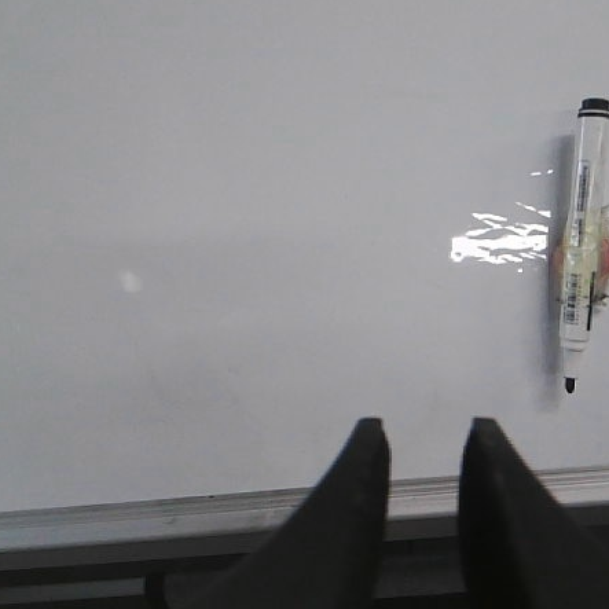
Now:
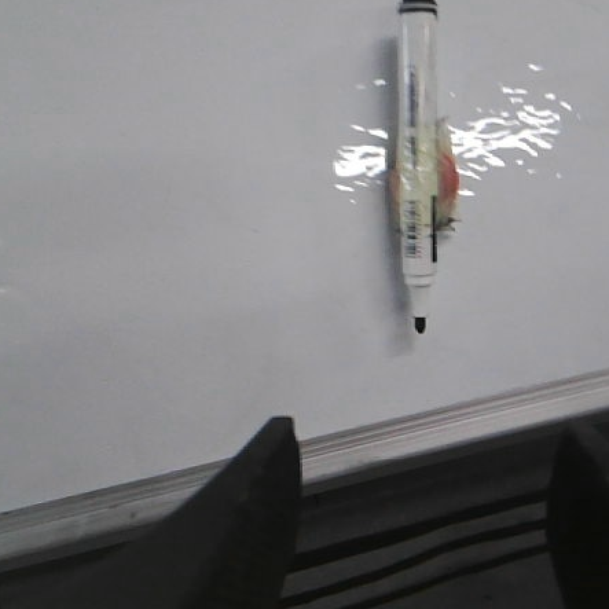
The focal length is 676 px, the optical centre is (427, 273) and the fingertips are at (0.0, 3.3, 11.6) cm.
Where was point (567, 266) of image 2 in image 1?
out of view
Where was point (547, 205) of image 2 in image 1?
out of view
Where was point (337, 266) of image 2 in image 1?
[500, 324]
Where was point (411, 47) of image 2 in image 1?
[587, 145]
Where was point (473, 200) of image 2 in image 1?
out of view
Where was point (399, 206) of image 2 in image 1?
[562, 278]
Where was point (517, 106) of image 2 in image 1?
out of view
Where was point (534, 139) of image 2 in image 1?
out of view
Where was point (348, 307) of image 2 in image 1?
[505, 361]
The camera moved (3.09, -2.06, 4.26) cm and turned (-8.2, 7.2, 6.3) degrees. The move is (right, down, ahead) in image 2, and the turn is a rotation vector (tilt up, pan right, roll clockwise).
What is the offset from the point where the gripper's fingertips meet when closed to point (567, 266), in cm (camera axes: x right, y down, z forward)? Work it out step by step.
In image 1: out of view, so can't triangulate
Depth ≈ 30.5 cm
Right of the camera = (x − centre x) × depth / focal length = (567 − 427) × 30.5 / 676 = 6.3 cm
Down from the camera = (y − centre y) × depth / focal length = (266 − 273) × 30.5 / 676 = -0.3 cm
Offset = (right, down, depth) − fingertips = (6.3, -0.3, 30.5) − (0.0, 3.3, 11.6) = (6.3, -3.6, 18.9) cm
Between the fingers? no
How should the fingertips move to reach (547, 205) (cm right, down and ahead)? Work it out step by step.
In image 1: out of view, so can't triangulate
Depth ≈ 29.8 cm
Right of the camera = (x − centre x) × depth / focal length = (547 − 427) × 29.8 / 676 = 5.3 cm
Down from the camera = (y − centre y) × depth / focal length = (205 − 273) × 29.8 / 676 = -3.0 cm
Offset = (right, down, depth) − fingertips = (5.3, -3.0, 29.8) − (0.0, 3.3, 11.6) = (5.3, -6.3, 18.2) cm
Between the fingers? no
